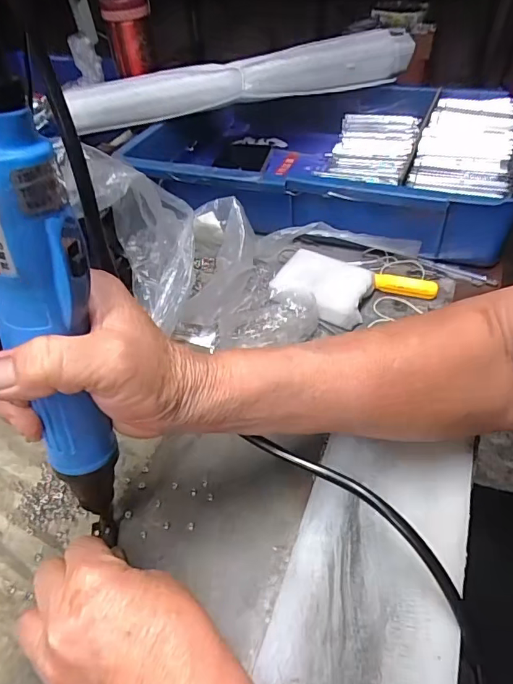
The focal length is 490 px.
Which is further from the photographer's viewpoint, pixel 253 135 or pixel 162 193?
pixel 253 135

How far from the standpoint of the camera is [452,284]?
0.45 meters

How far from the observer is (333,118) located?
2.116 feet

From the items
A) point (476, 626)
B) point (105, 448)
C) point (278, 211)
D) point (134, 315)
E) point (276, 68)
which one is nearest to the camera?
point (134, 315)

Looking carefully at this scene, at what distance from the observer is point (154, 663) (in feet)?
0.69

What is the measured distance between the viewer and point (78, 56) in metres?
0.67

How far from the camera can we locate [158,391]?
0.692 ft

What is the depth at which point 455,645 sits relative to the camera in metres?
0.24

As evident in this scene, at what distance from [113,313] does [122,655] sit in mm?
148

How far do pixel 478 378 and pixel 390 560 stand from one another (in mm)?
113

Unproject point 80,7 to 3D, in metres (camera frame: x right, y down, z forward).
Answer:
(-0.558, -1.058, 1.541)

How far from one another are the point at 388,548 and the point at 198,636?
11.9 cm

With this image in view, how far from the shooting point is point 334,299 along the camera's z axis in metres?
0.42

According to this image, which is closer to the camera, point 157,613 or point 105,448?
point 157,613

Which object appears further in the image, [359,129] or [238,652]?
[359,129]

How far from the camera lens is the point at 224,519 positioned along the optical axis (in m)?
0.31

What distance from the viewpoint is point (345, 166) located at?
61.4 centimetres

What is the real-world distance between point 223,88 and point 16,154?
484 millimetres

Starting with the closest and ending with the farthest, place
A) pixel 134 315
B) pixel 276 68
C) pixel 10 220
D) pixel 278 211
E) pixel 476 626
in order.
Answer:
1. pixel 10 220
2. pixel 134 315
3. pixel 476 626
4. pixel 278 211
5. pixel 276 68

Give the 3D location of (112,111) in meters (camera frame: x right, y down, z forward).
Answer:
(-0.162, -0.259, 0.549)

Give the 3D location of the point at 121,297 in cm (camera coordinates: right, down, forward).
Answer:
(-6.1, -2.0, 22.0)

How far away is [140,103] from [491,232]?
1.304 ft

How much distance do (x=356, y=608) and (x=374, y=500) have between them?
0.06m
